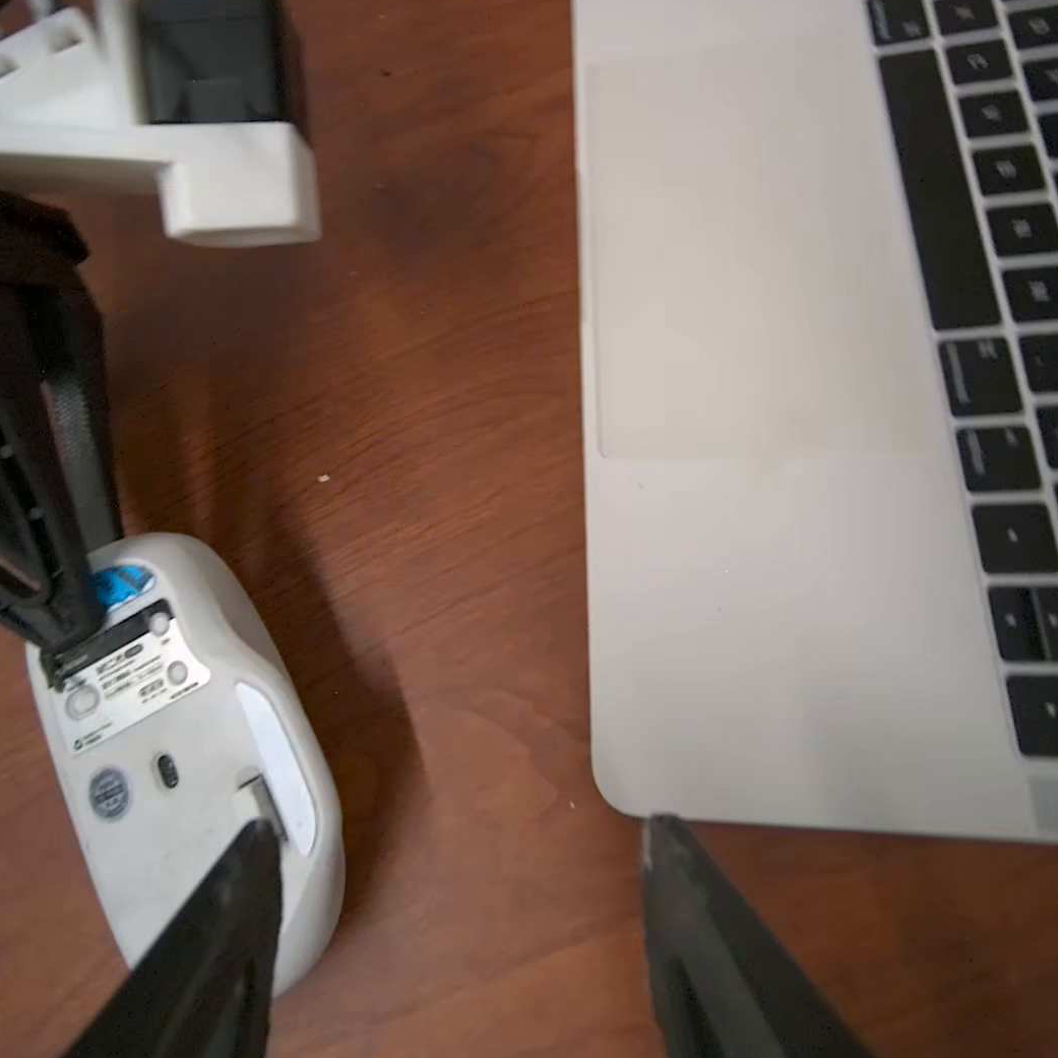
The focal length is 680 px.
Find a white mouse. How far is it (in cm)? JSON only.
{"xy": [173, 718], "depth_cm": 16.3}
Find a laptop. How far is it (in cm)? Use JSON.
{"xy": [1027, 218], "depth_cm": 19.2}
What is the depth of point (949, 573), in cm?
16.8
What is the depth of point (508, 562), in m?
0.20
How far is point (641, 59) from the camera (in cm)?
24.0
